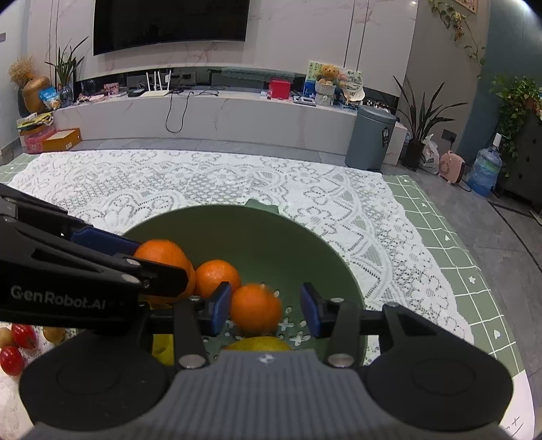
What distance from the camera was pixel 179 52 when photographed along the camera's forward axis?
4.675 feet

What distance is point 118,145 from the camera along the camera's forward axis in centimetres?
150.7

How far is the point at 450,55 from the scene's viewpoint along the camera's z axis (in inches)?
49.47

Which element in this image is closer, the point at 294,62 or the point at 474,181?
the point at 294,62

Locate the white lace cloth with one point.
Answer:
(203,182)

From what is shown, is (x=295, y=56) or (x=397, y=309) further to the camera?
(x=295, y=56)

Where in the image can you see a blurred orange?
[256,308]

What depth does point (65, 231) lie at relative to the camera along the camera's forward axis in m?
0.119

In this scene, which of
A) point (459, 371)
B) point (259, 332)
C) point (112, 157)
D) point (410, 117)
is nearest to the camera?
point (459, 371)

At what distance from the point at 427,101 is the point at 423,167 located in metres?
0.535

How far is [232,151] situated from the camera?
1.508m

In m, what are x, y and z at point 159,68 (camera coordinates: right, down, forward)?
(-0.792, -1.183, 1.491)

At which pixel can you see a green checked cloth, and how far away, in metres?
[474,270], 0.304 metres

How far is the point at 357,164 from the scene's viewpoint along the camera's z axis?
1.494 metres

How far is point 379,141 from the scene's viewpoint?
1.340 m

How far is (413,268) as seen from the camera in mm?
300

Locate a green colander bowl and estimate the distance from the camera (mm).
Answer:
[244, 237], 234 mm

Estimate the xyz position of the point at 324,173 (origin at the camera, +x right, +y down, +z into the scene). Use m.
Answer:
(0.115, -0.108, 0.487)

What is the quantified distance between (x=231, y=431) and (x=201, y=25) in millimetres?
1889

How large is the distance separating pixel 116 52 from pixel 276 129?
145.1cm

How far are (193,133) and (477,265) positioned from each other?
66.25 inches
